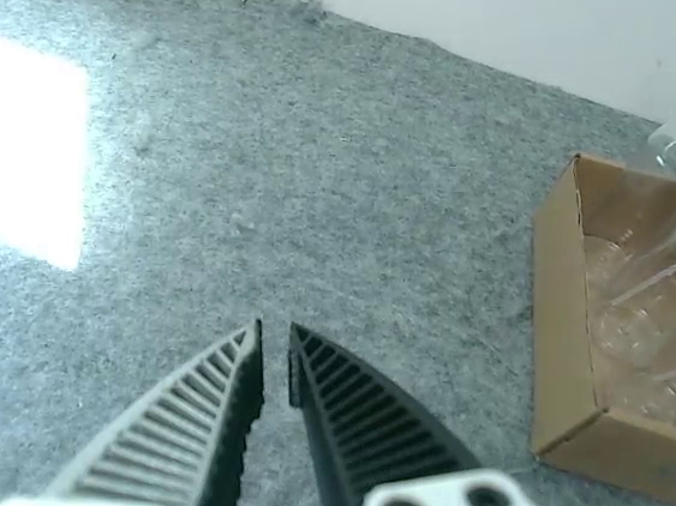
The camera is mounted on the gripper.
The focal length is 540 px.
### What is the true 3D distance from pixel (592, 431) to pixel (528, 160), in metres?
0.25 m

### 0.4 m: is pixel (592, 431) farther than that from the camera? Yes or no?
no

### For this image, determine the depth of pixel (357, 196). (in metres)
0.37 m

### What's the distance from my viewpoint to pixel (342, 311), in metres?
0.31 m

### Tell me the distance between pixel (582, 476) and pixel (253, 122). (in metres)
0.31 m

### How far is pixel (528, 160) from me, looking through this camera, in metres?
0.42 m

